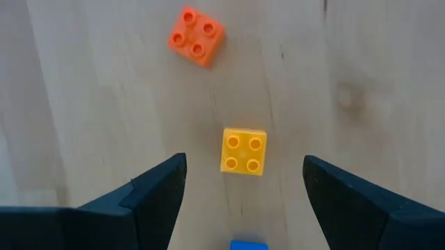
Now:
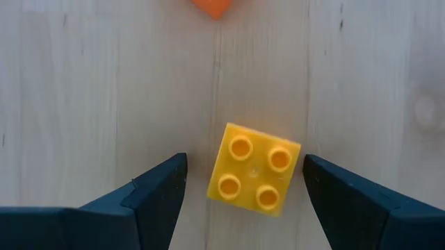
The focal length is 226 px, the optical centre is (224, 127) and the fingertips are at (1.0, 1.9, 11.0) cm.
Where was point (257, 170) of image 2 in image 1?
[245, 151]
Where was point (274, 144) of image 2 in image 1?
[251, 136]
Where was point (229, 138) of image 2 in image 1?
[226, 137]
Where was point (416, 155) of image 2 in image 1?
[346, 130]
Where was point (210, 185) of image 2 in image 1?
[221, 164]
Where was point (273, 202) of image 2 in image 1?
[256, 167]
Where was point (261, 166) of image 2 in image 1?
[246, 149]
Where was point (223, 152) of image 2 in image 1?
[224, 147]
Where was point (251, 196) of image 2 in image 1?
[243, 166]
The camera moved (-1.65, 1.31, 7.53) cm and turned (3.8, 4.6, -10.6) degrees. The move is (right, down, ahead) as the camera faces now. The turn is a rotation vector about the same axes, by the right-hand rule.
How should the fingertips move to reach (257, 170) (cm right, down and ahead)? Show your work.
Same point in image 1: (245, 151)
Lens distortion: small
Corrected for the turn = (245, 151) rotated by (-3.8, -4.6, 10.6) degrees = (221, 168)
Shift in x = 221 − 257 = -36 px
Pixels from centre = 221 − 224 = -3 px
Depth = (focal length × move right − pixels from centre × move ahead) / shift = (226 × (-1.65) − (-3) × 7.53) / (-36) = (-372.9 − (-22.59)) / (-36) = -350.31 / (-36) = 9.7 cm
Right of the camera = (x − centre x) × depth / focal length = (257 − 224) × 9.7 / 226 = 1.4 cm
Down from the camera = (y − centre y) × depth / focal length = (170 − 127) × 9.7 / 226 = 1.8 cm
From the fingertips = (right, down, depth) − fingertips = (1.4, 1.8, 9.7) − (1.0, 1.9, 11.0) = (0.4, -0.1, -1.3) cm
Is that point where the fingertips would close? yes
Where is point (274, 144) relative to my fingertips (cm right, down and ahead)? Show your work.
Same point in image 1: (251, 136)
Lens distortion: small
Corrected for the turn = (251, 136) rotated by (-3.8, -4.6, 10.6) degrees = (229, 154)
Shift in x = 229 − 274 = -45 px
Pixels from centre = 229 − 224 = 5 px
Depth = (focal length × move right − pixels from centre × move ahead) / shift = (226 × (-1.65) − 5 × 7.53) / (-45) = (-372.9 − 37.65) / (-45) = -410.55 / (-45) = 9.1 cm
Right of the camera = (x − centre x) × depth / focal length = (274 − 224) × 9.1 / 226 = 2.0 cm
Down from the camera = (y − centre y) × depth / focal length = (144 − 127) × 9.1 / 226 = 0.7 cm
From the fingertips = (right, down, depth) − fingertips = (2.0, 0.7, 9.1) − (1.0, 1.9, 11.0) = (1.0, -1.2, -1.9) cm
Is that point where the fingertips would close? maybe
